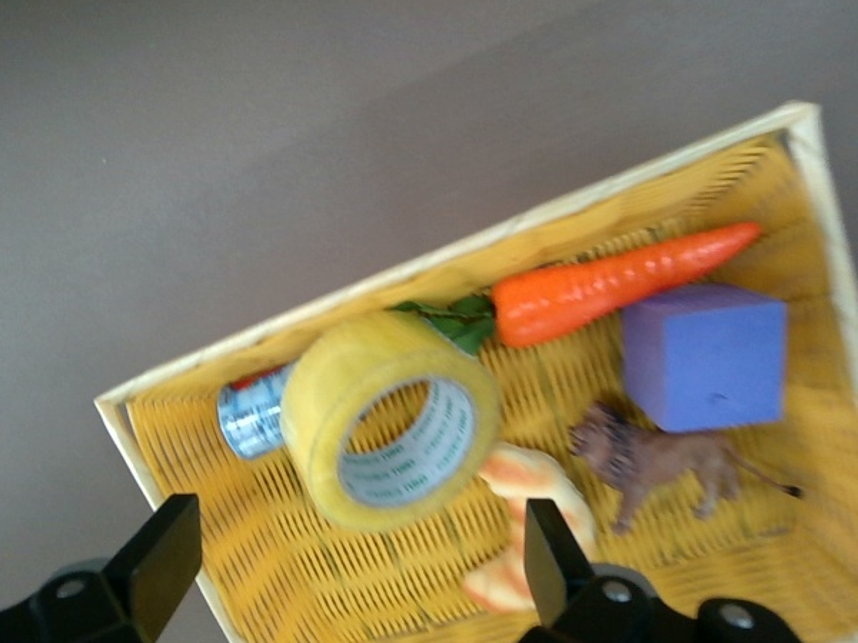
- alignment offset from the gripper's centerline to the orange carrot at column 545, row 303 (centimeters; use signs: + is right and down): (8.9, -4.7)
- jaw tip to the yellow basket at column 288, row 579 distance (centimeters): 26.7
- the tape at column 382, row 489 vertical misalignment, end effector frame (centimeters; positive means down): 5.7
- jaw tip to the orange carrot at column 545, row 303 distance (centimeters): 17.3
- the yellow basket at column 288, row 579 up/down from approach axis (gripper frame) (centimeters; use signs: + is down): 15.5
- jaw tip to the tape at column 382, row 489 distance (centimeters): 15.0
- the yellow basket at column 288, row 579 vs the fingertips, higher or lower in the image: lower
